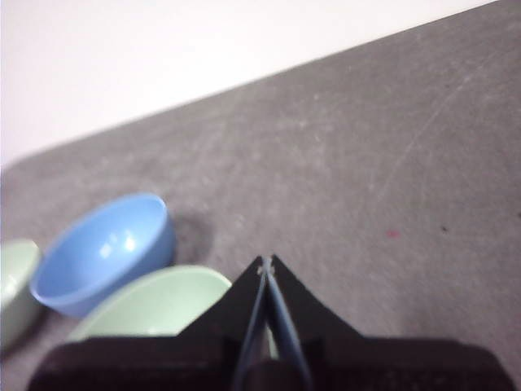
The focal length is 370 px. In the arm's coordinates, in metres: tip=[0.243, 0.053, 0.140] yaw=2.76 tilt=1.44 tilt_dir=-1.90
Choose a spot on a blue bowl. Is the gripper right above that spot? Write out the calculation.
Blue bowl: at (107, 252)
Going straight down, the gripper lands: below the picture
Gap right in the picture ≈ -0.217 m
Gap up in the picture ≈ 0.215 m
Picture right, in the arm's axes = (cos(yaw), sin(yaw)) = (cos(2.76), sin(2.76)) = (-0.928, 0.372)
Picture up, in the arm's axes = (-sin(yaw), cos(yaw)) = (-0.372, -0.928)
Move = gap right × picture right + gap up × picture up = -0.217 × (-0.928, 0.372) + 0.215 × (-0.372, -0.928) = (0.121, -0.280) m
New position = tip + move = (0.243, 0.053) + (0.121, -0.280) = (0.364, -0.227) m
Distance to move = √(0.121² + (-0.280)²) = 0.305 m
Lined up (within 0.02 m)? 0.305 ≥ 0.02, so no
